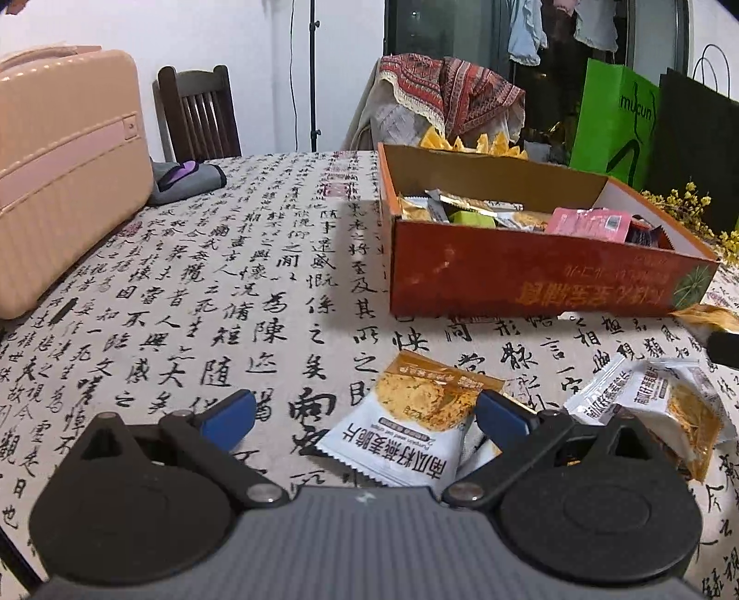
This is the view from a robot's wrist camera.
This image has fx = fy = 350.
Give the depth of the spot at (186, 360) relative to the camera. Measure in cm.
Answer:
19.1 centimetres.
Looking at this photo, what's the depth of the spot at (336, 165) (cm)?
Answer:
52.7 centimetres.
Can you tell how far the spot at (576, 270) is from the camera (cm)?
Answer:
20.2 centimetres.
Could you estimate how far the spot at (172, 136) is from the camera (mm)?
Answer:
636 millimetres.
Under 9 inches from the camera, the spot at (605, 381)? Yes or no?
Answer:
Yes.
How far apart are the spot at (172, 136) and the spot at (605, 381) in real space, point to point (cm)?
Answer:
87.3 centimetres.
